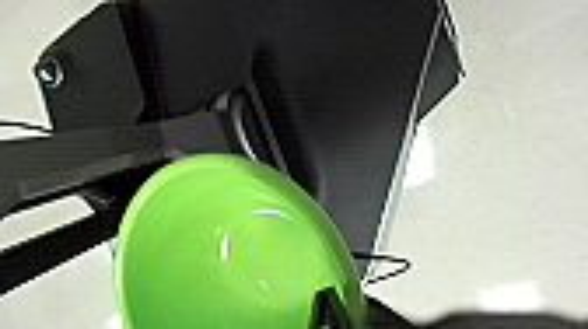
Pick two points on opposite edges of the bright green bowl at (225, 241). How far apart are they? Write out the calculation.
Real size ≈ 10.8 cm
Opposite edges: (120, 241), (341, 241)
Apparent size = 341 - 120 = 221 px
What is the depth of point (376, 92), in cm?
37.1
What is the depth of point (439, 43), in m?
0.355
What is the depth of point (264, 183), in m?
0.144
